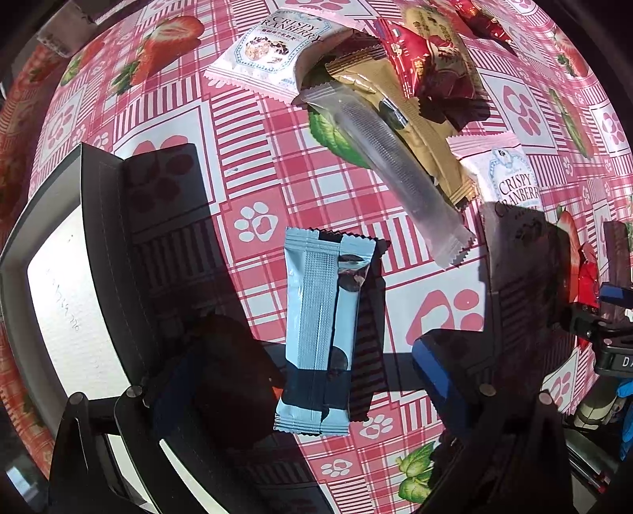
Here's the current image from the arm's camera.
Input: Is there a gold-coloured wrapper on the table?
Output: Yes, there is a gold wrapper among the packets near the top.
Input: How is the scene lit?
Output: Bright light with hard, dark shadows
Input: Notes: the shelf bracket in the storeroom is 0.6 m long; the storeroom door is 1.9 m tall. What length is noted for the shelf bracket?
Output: 0.6 m
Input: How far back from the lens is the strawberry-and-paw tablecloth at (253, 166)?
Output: 0.151 m
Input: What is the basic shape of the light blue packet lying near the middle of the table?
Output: Rectangular
